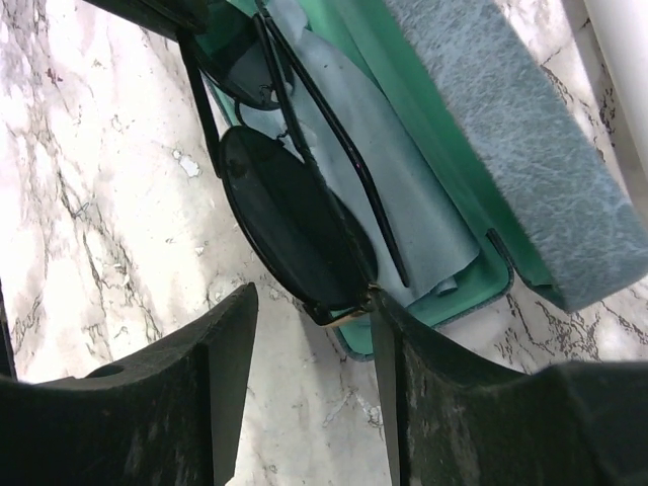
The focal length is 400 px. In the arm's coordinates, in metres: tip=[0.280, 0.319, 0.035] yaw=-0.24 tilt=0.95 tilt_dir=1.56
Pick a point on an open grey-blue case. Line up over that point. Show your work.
Open grey-blue case: at (516, 152)
Going straight down, the gripper lands at: (329, 293)
Gap right in the picture ≈ 0.063 m
Gap up in the picture ≈ 0.031 m
Picture right, in the arm's axes = (cos(yaw), sin(yaw)) = (cos(-0.24), sin(-0.24)) = (0.971, -0.238)
Picture up, in the arm's axes = (-sin(yaw), cos(yaw)) = (0.238, 0.971)
Move = gap right * picture right + gap up * picture up = 0.063 * (0.971, -0.238) + 0.031 * (0.238, 0.971) = (0.069, 0.015) m
Target = tip + move = (0.280, 0.319) + (0.069, 0.015) = (0.349, 0.334) m
Length of the move = sqrt(0.069^2 + 0.015^2) = 0.071 m
Lined up to begin with (within 0.02 m)? 0.071 >= 0.02, so no
